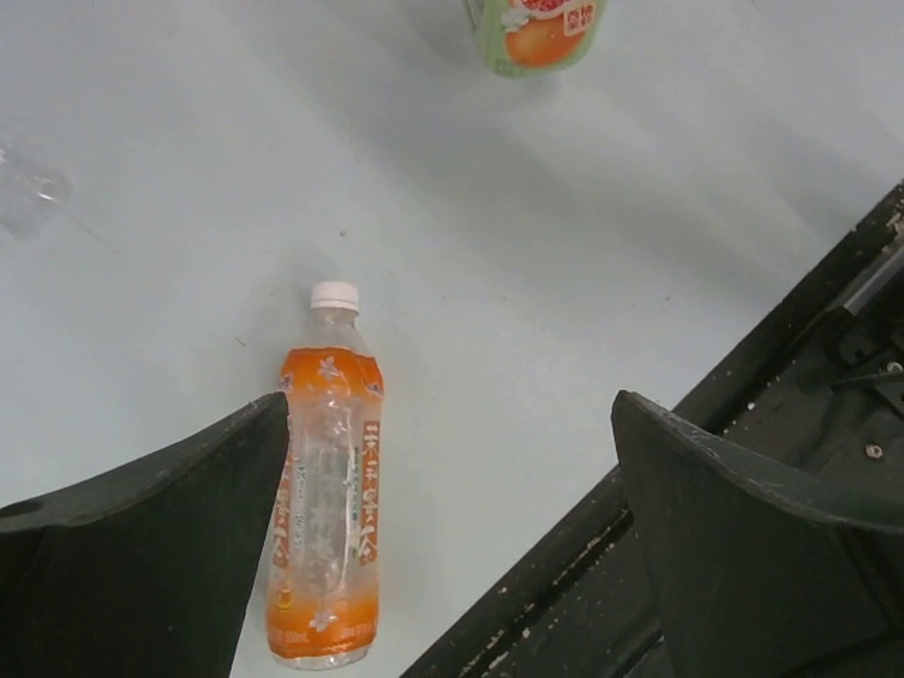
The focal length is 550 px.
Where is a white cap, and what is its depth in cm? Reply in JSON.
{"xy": [328, 295], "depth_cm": 34.7}
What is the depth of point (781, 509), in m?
0.074
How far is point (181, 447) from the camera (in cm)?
10.6
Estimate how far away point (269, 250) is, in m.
0.397
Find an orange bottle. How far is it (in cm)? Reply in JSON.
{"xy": [321, 592], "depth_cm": 30.0}
